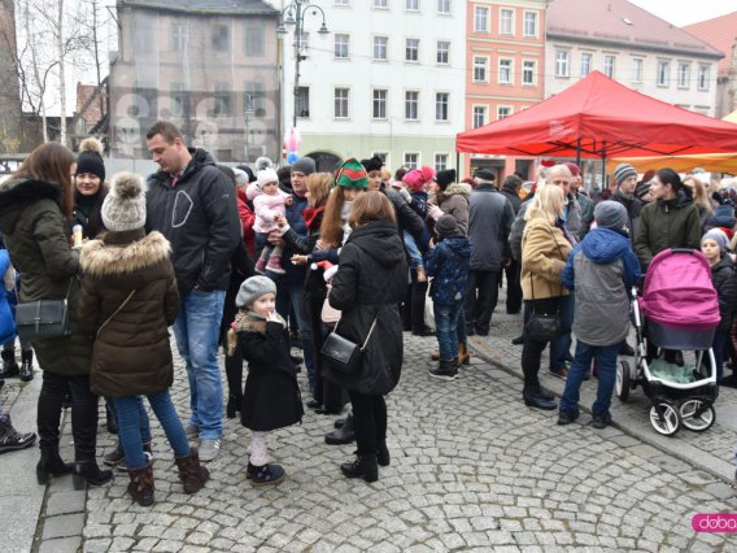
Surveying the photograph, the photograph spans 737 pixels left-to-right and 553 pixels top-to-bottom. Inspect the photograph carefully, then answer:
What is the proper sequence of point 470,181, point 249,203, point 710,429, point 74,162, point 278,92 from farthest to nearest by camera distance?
point 278,92 > point 470,181 > point 249,203 > point 710,429 > point 74,162

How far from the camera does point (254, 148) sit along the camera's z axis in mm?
37961

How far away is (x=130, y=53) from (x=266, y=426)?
37.6 meters

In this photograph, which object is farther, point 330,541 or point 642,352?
point 642,352

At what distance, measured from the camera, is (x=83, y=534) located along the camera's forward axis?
10.9 feet

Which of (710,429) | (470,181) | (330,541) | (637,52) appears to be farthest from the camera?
(637,52)

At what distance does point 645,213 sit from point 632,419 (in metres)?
2.28

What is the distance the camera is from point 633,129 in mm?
7382

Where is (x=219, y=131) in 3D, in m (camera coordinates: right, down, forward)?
(-8.65, -8.42, 37.54)

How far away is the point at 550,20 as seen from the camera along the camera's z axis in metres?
47.4

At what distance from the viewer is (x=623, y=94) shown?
315 inches

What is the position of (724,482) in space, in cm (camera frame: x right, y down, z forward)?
(223, 129, 406)

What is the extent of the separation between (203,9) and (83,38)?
9.34m

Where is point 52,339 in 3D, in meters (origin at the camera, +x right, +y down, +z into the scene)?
(-1.80, 0.36, 3.67)

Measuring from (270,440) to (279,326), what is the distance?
116 centimetres

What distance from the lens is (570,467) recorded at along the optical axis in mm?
4184

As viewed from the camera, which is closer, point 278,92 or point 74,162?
point 74,162

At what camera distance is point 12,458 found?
4.24 m

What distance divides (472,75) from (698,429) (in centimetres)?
4146

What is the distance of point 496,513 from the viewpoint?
3584mm

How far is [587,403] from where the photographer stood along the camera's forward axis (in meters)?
5.42

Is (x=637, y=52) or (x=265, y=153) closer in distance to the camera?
(x=265, y=153)

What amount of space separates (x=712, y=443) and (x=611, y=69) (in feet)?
160
